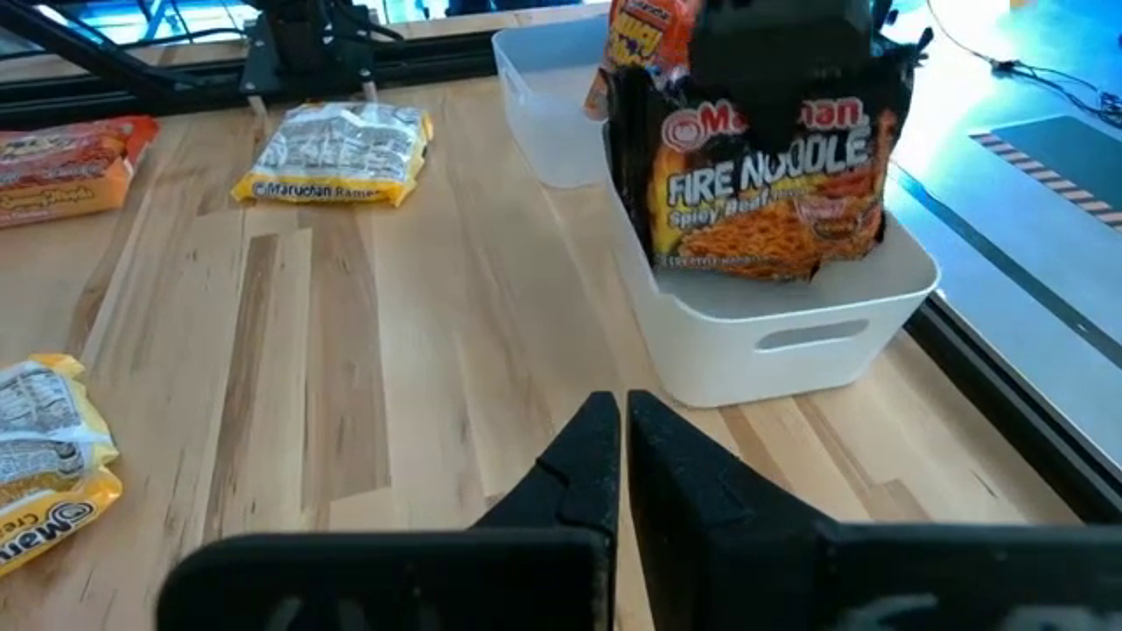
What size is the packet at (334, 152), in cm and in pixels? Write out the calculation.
Actual size: about 12.6 cm
Opposite edges: (265, 150), (424, 155)
Size in pixels = sqrt((424 - 265)^2 + (155 - 150)^2) = 159 px
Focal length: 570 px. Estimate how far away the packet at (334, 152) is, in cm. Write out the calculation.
Distance from the camera = focal length * actual size / size in pixels = 570 * 12.6 / 159 = 45.2 cm
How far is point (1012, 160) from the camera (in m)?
2.074
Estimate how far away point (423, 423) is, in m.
0.311
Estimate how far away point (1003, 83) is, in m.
2.513
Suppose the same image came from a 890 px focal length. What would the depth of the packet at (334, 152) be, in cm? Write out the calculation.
Distance from the camera = focal length * actual size / size in pixels = 890 * 12.6 / 159 = 70.5 cm
